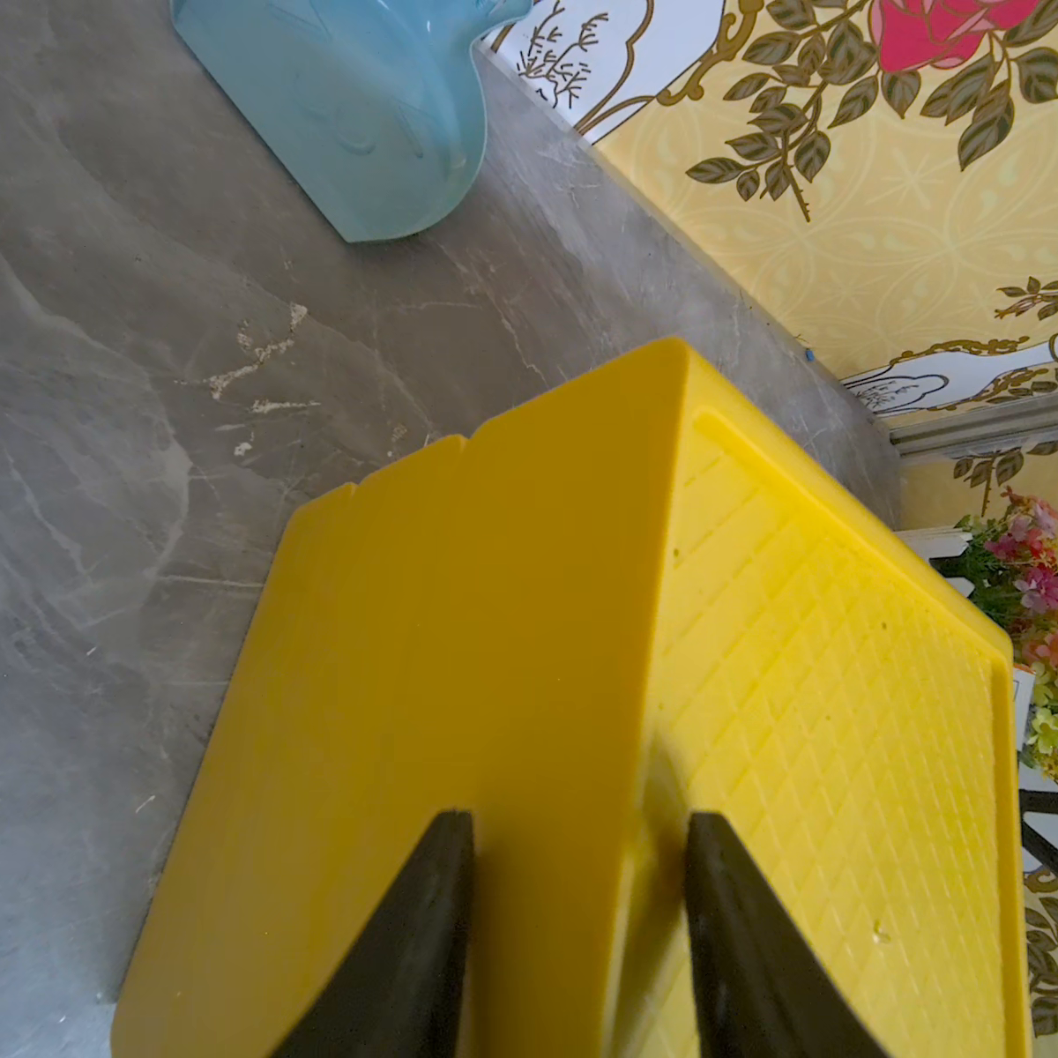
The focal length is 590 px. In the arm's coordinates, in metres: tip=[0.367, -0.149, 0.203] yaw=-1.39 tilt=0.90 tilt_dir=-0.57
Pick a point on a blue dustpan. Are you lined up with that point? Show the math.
Blue dustpan: pixel (348, 78)
Going straight down, the gripper lands at: (567, 848)
Gap right in the image: about 0.027 m (as if seen from straight overhead; perspective puts the point's pixel left of the landing spot)
Gap up in the image: about 0.289 m
Image right, in the arm's axes = (cos(yaw), sin(yaw)) = (cos(-1.39), sin(-1.39)) = (0.180, -0.984)
Image up, in the arm's axes = (-sin(yaw), cos(yaw)) = (0.984, 0.180)
Move = gap right * image right + gap up * image up = 0.027 * (0.180, -0.984) + 0.289 * (0.984, 0.180) = (0.289, 0.025) m
Target = tip + move = (0.367, -0.149) + (0.289, 0.025) = (0.656, -0.124) m
Distance to move = sqrt(0.289^2 + 0.025^2) = 0.290 m
Lined up (within 0.02 m)? 0.290 >= 0.02, so no
